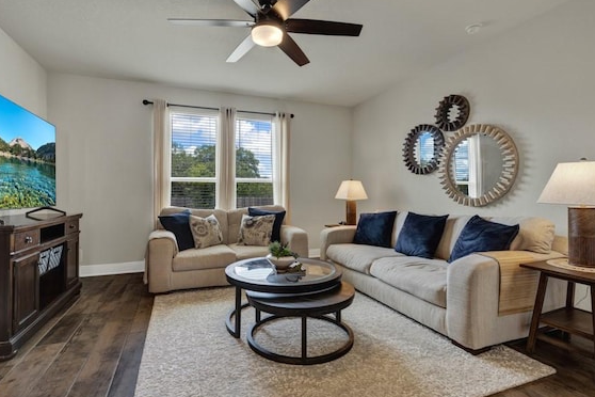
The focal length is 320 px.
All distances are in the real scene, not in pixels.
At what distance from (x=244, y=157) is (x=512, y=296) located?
12.4ft

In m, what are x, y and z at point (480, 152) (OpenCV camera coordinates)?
(1.92, -0.49, 3.34)

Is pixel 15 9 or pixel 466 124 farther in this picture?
pixel 466 124

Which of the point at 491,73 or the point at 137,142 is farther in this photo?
the point at 137,142

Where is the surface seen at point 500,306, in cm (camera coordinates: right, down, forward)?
(141, 75, 222)

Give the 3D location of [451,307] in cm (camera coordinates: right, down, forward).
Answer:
(109, 77, 226)

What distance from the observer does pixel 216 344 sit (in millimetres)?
2302

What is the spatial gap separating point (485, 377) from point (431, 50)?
3.10m

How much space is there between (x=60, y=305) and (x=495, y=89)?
468cm

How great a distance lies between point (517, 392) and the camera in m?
1.78

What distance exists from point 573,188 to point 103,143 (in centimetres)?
491

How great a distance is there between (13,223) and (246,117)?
127 inches

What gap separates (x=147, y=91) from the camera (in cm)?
436

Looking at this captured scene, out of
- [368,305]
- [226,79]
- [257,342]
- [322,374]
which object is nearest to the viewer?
[322,374]

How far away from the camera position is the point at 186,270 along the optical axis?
344 cm

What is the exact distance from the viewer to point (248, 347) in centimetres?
225

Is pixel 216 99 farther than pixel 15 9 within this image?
Yes

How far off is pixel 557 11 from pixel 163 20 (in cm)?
338

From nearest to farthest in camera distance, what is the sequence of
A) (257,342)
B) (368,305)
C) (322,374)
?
(322,374) → (257,342) → (368,305)

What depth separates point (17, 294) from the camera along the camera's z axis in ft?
7.11

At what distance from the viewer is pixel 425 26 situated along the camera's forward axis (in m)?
2.93

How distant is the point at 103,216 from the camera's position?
165 inches

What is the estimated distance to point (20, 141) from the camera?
2.72 metres
